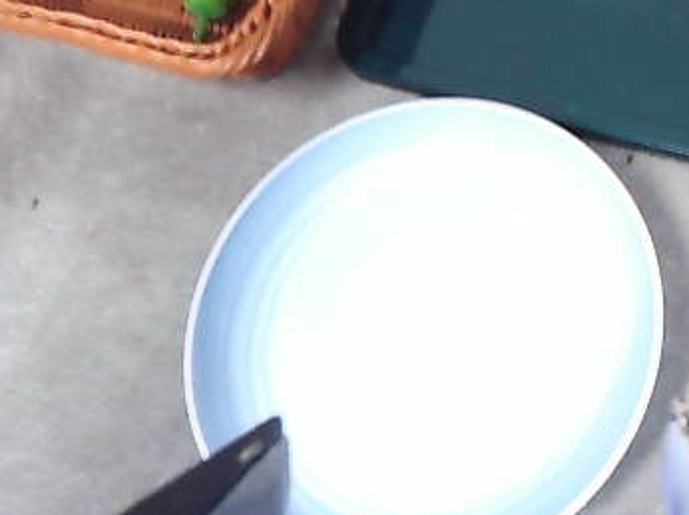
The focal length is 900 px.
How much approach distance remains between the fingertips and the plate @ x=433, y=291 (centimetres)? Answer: 24.0cm.
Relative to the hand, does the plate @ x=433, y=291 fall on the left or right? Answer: Left.
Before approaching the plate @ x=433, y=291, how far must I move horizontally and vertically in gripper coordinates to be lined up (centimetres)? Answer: Left by 1.9cm, then down by 7.6cm.
